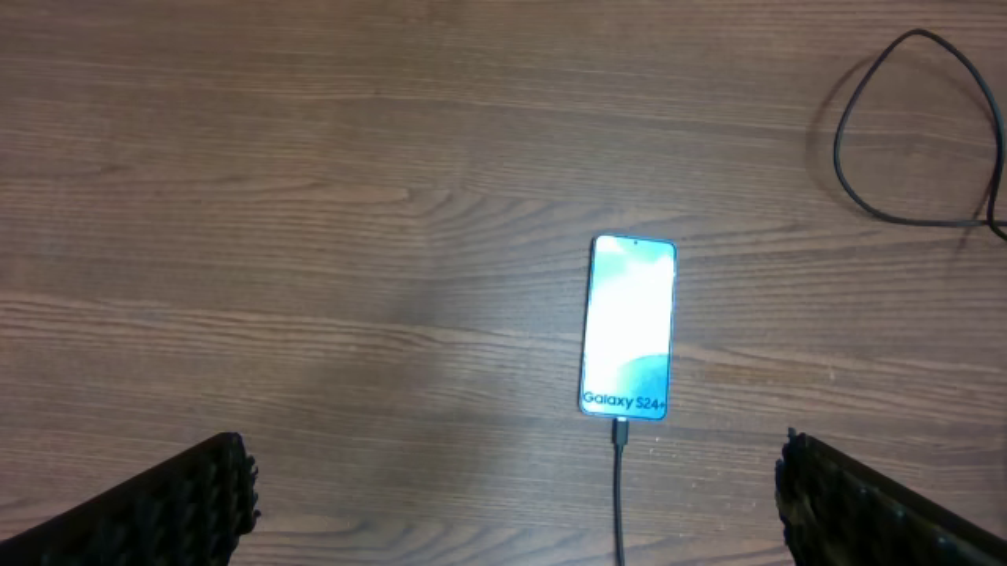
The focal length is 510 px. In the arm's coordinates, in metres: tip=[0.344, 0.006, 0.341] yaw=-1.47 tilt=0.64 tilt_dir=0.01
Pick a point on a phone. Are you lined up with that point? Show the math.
Phone: pixel (634, 261)
Going straight down, the gripper lands at: (474, 395)
Offset right in the picture ≈ 0.139 m
Offset up in the picture ≈ 0.117 m
Picture right, in the arm's axes = (cos(yaw), sin(yaw)) = (cos(-1.47), sin(-1.47)) = (0.101, -0.995)
Picture up, in the arm's axes = (-sin(yaw), cos(yaw)) = (0.995, 0.101)
Move = offset right * picture right + offset up * picture up = 0.139 * (0.101, -0.995) + 0.117 * (0.995, 0.101) = (0.130, -0.126) m
New position = tip + move = (0.344, 0.006) + (0.130, -0.126) = (0.474, -0.120) m
Length of the move = sqrt(0.130^2 + (-0.126)^2) = 0.181 m
Lined up (within 0.02 m)? 0.181 >= 0.02, so no
